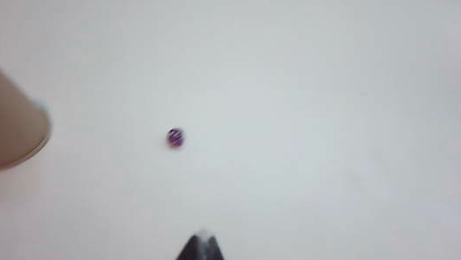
From the tips of the fingers, how far forward along the approach axis is the tiny dark purple die seen at column 175, row 137? In m, please. -> I'd say 0.214 m.
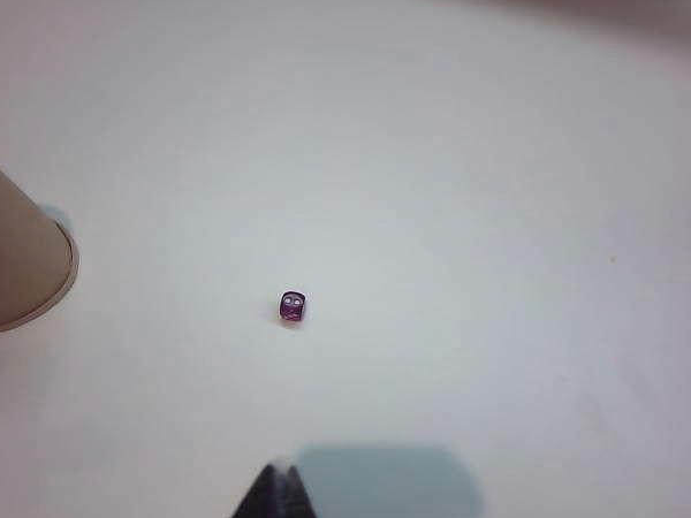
From the tips of the fingers, how far forward along the approach axis is the tiny dark purple die seen at column 293, row 299? In m, please. -> I'd say 0.159 m.
